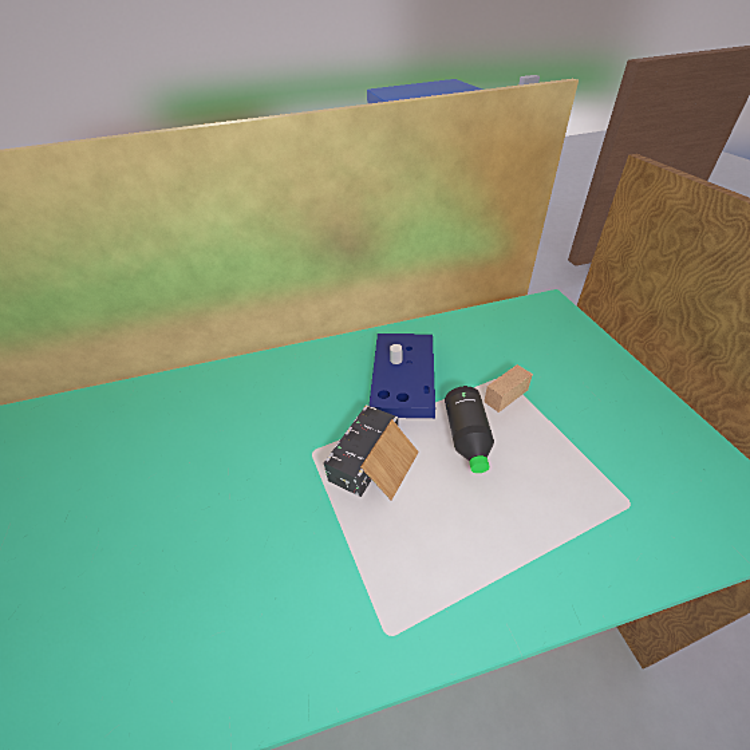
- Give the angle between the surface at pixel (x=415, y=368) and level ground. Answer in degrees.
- 2 degrees
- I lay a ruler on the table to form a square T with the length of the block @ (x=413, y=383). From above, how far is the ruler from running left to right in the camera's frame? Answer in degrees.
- 8 degrees
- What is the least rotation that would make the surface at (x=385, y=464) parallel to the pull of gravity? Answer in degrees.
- 39 degrees
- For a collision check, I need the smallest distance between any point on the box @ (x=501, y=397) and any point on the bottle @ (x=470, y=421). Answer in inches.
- 0.8in
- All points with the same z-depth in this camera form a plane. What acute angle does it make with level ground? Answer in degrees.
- 46 degrees
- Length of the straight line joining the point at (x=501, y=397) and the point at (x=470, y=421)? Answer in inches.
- 4.1in
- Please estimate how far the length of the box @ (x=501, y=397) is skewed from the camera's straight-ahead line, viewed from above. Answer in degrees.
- 55 degrees
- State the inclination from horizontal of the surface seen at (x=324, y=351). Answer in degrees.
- 0 degrees
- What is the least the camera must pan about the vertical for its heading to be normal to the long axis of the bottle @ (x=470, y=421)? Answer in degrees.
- 88 degrees
